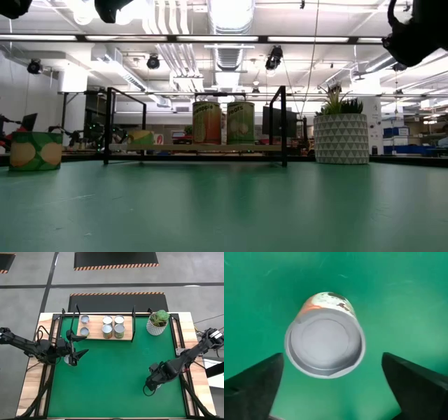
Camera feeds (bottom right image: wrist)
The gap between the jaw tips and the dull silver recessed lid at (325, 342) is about 1 inch.
